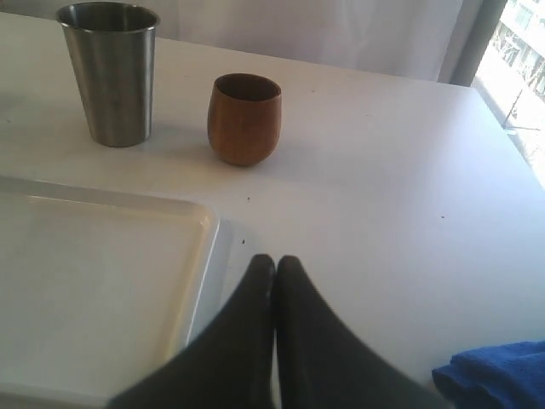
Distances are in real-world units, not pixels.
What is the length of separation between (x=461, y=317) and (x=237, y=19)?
60.3 centimetres

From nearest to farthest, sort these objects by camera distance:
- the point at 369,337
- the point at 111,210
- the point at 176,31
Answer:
the point at 369,337 < the point at 111,210 < the point at 176,31

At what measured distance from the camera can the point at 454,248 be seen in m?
0.374

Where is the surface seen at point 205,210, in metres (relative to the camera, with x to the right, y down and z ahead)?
(-0.057, 0.022, 0.365)

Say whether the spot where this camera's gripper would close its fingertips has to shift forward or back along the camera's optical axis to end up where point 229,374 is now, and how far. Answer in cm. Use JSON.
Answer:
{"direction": "back", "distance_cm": 5.6}

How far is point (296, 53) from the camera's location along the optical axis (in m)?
0.756

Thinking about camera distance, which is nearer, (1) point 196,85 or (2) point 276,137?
(2) point 276,137

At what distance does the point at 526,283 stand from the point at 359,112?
1.030ft

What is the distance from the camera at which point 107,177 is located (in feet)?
1.317

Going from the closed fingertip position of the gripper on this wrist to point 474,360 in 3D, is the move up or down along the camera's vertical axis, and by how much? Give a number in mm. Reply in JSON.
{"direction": "down", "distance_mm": 71}

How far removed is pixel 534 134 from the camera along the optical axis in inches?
62.86

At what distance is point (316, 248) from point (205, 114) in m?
0.258

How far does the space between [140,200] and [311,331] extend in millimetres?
315

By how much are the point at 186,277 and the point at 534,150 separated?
167.6cm

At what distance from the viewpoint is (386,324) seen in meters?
0.299

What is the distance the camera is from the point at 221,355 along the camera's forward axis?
70mm

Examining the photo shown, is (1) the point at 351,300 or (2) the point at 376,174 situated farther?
(2) the point at 376,174

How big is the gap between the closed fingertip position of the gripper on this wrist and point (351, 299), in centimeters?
20.9

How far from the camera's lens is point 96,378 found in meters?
0.246

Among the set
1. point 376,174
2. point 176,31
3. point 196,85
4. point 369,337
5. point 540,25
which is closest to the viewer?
point 369,337

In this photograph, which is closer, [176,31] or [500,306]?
[500,306]

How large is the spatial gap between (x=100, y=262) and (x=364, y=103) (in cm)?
43.6

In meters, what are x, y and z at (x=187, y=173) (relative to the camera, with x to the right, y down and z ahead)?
(-0.084, -0.011, 0.423)

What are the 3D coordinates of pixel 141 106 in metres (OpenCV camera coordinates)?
(-0.131, -0.079, 0.427)

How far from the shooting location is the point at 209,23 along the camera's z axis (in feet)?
2.428

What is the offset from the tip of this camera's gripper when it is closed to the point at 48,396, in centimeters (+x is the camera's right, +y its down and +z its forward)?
(-12.5, 8.4, 11.5)

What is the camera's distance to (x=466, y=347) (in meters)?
0.291
